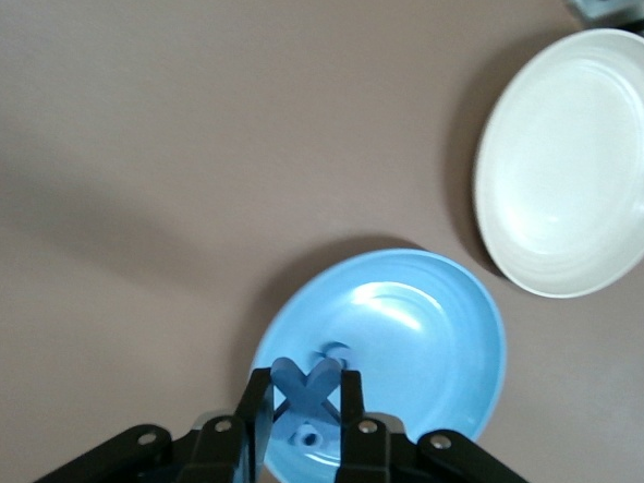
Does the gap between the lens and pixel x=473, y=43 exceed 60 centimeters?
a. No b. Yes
a

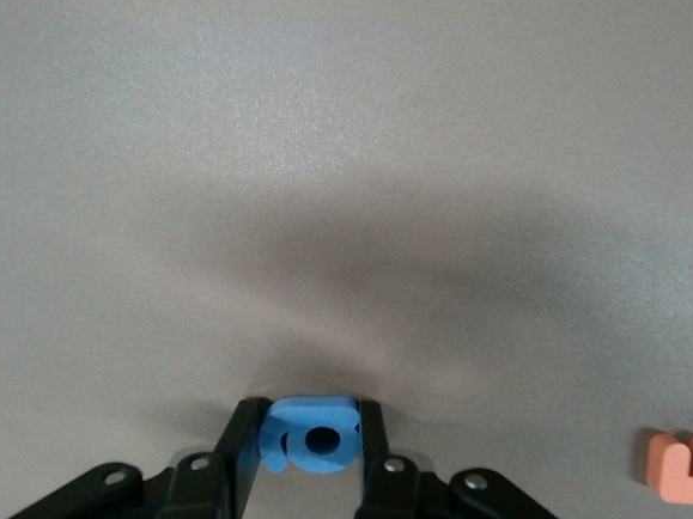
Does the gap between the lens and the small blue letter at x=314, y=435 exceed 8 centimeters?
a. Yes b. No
a

